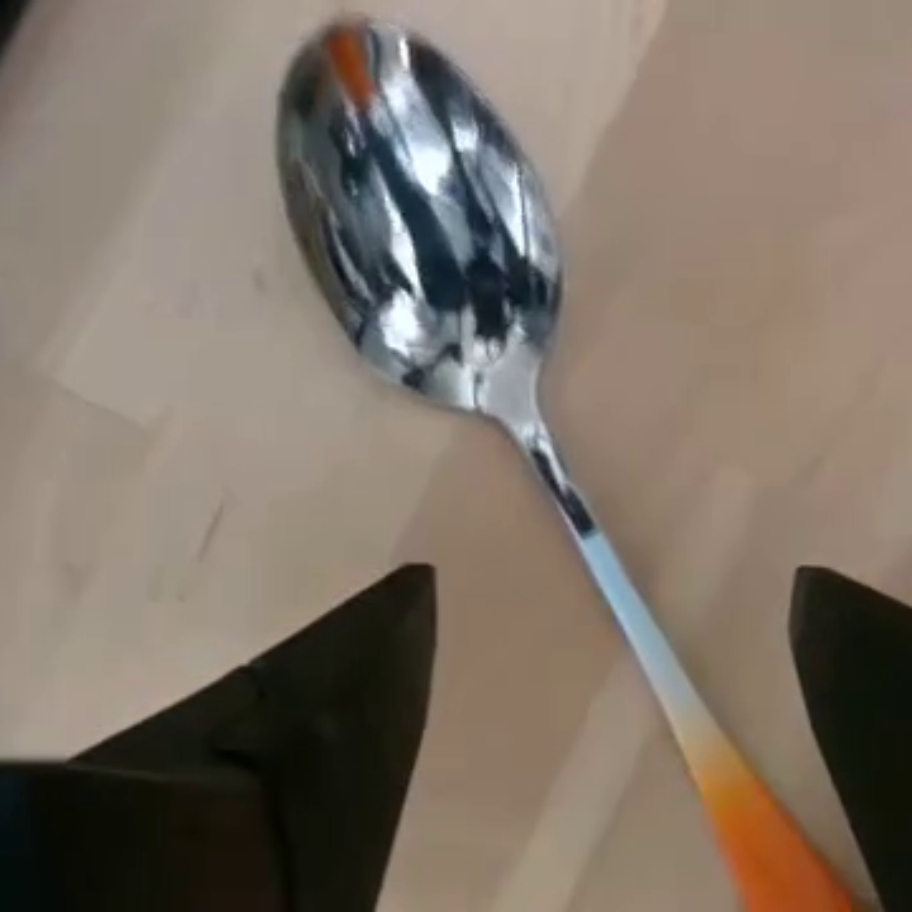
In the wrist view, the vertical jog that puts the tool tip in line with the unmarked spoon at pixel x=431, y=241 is two inches up.
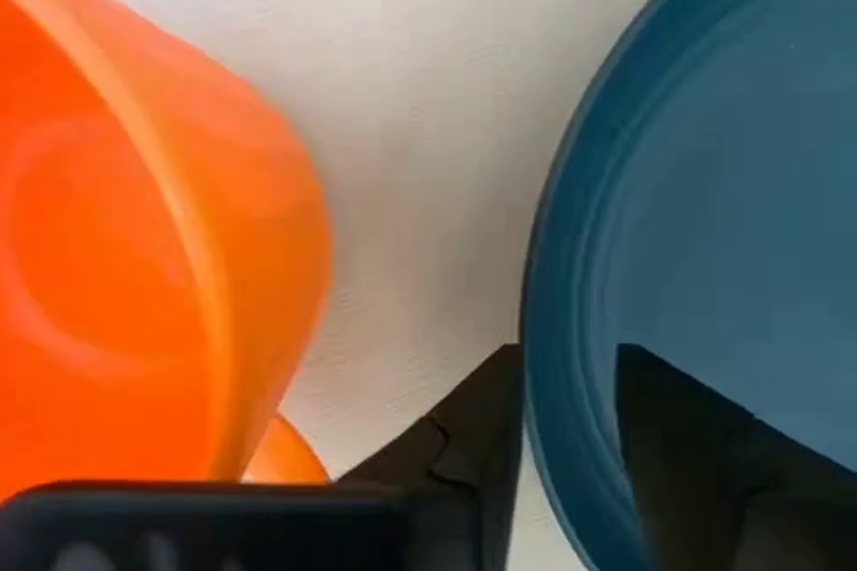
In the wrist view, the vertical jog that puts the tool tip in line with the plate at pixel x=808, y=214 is one inch up.
